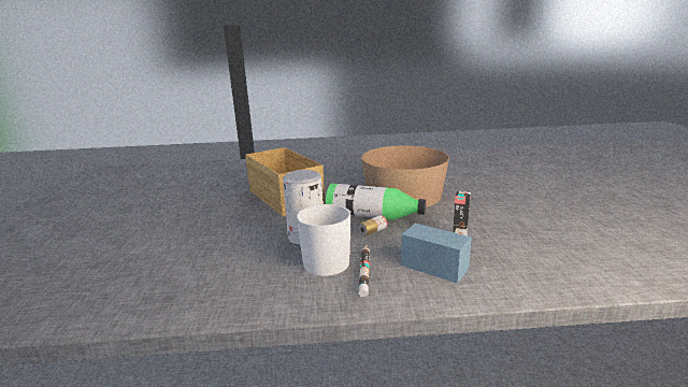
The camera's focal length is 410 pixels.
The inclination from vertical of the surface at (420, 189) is 8°.
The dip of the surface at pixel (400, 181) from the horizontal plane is 83°.
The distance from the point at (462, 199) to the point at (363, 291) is 23.0cm.
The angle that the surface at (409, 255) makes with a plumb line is 0°.
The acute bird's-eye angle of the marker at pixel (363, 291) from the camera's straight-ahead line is 5°.
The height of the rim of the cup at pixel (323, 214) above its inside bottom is 8.0cm.
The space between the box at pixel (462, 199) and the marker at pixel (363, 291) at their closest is 14.4cm.
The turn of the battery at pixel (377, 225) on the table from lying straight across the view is 39°.
